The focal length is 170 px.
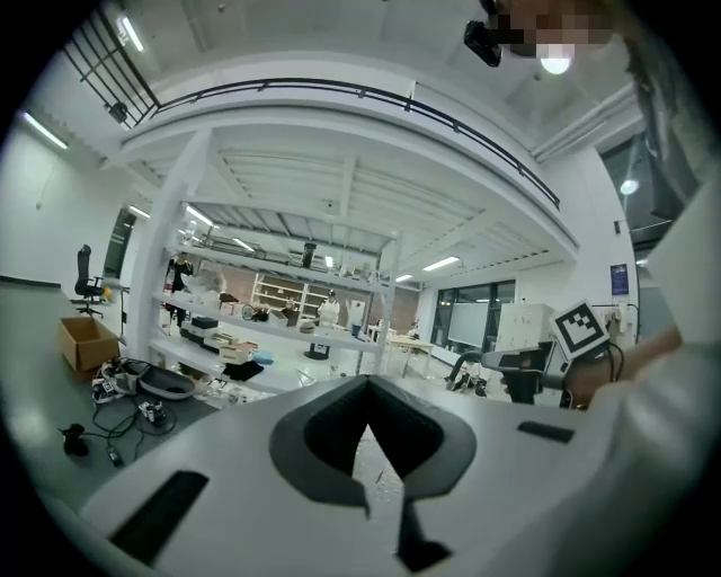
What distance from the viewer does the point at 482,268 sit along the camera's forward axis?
4276 millimetres

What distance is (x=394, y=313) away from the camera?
560.8 cm

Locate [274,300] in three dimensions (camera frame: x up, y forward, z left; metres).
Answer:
(-0.350, 5.529, 3.295)

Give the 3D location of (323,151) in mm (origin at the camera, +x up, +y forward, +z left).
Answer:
(1727, 1739, 552)

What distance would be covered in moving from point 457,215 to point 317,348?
4157 mm

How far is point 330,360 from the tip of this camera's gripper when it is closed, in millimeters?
4129

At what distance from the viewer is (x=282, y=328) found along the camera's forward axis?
1.141m

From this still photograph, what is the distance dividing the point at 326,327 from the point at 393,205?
2.225 meters

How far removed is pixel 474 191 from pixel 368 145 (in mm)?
1234

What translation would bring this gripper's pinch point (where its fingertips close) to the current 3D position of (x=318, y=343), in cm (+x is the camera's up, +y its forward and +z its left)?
(-32.4, 105.1, 36.5)

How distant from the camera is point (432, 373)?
156.48 inches

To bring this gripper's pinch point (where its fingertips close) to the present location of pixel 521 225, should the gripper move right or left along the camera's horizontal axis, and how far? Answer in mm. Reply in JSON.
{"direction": "right", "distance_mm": 2136}

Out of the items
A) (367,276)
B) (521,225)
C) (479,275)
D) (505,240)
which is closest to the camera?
(367,276)

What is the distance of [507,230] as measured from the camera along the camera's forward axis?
2.394 m

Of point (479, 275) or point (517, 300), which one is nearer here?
point (517, 300)

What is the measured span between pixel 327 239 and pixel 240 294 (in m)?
5.462

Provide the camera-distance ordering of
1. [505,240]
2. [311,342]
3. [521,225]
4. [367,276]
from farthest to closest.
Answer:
[505,240] > [521,225] > [367,276] > [311,342]

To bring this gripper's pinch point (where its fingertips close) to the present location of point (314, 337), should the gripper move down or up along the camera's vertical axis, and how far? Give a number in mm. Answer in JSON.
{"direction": "down", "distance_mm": 281}

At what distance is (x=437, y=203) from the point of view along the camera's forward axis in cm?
231.6

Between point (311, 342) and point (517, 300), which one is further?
point (517, 300)

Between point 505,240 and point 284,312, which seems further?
point 505,240

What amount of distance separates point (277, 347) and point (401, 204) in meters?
3.972

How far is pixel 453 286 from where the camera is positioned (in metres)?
5.154

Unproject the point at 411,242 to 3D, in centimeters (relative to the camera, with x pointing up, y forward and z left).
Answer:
(110.2, 379.9, -100.4)

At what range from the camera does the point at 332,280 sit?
1.193 metres

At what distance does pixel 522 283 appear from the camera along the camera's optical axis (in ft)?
10.297

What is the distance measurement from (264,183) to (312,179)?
0.977 metres
